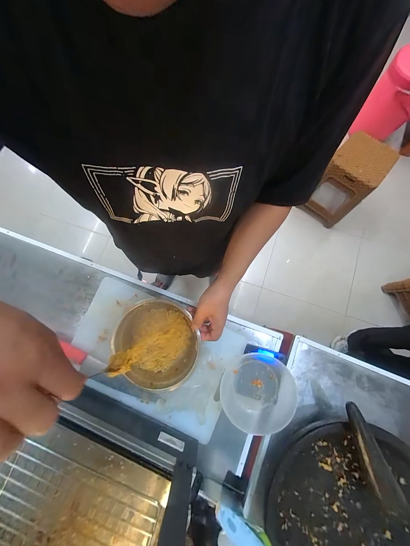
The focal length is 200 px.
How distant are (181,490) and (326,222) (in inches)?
63.38

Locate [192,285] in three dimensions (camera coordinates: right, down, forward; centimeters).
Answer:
(-8.8, 8.8, 140.3)

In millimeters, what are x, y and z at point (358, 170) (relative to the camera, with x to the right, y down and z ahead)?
(874, -586, 1119)

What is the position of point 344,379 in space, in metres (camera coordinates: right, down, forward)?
(0.365, 0.280, 0.516)

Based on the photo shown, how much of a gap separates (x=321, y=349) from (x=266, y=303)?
2.885 ft

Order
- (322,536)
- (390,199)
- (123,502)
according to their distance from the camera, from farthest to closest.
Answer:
(390,199) → (322,536) → (123,502)

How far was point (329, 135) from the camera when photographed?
9.92 inches

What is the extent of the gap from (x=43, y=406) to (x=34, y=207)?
165.9cm

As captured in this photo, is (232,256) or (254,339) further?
(254,339)

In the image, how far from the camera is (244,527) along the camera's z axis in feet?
1.09

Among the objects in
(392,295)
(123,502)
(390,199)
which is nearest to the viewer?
(123,502)

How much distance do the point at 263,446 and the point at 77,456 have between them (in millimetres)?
418

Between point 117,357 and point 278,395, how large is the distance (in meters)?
0.41

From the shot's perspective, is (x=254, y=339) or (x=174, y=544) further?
(x=254, y=339)

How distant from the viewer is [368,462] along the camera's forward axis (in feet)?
1.27

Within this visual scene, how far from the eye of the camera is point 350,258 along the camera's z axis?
148.5 cm

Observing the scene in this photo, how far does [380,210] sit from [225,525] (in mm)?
2133

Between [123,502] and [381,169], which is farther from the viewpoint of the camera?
[381,169]

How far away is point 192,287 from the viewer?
55.13 inches

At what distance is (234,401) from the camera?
0.50 meters

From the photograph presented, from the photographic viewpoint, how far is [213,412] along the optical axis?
50.8 centimetres

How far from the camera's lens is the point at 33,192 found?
1.36 m

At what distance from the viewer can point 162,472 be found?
1.234 feet
